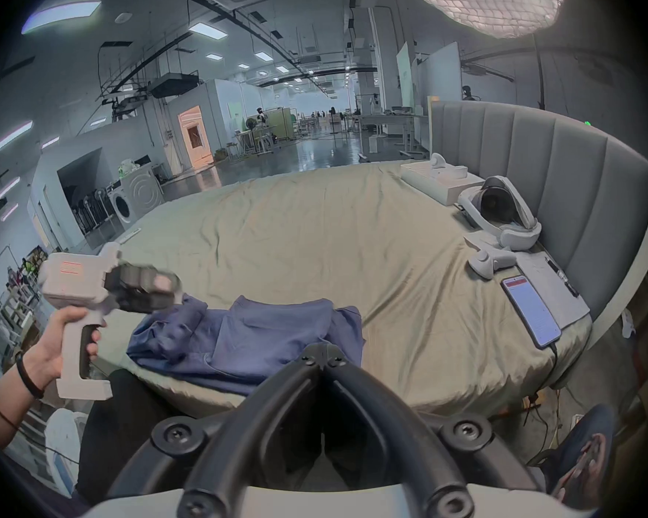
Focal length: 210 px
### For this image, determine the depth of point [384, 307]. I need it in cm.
33.3 centimetres

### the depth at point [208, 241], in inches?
23.6 inches

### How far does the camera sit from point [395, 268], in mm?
401 millimetres

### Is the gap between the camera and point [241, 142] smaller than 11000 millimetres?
yes

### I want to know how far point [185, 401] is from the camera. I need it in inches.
9.7 inches

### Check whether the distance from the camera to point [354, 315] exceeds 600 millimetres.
no

